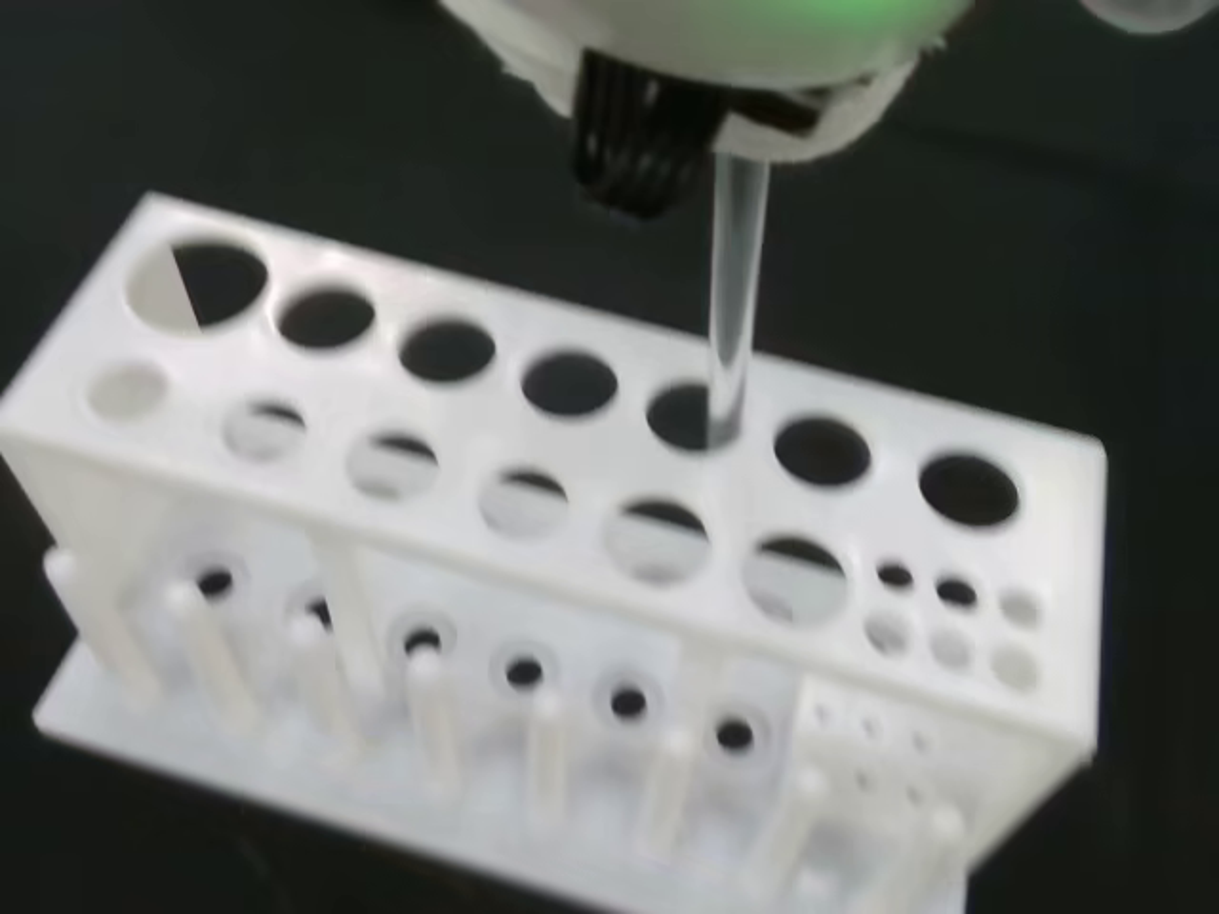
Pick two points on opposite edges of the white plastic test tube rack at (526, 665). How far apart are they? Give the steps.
Physical size ≈ 13.5 cm
Edge pixels: (471, 865), (614, 318)
Size in pixels = √((614 − 471)² + (865 − 318)²) = 565 px
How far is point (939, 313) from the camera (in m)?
0.40
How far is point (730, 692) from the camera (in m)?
0.30
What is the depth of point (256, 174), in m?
0.41
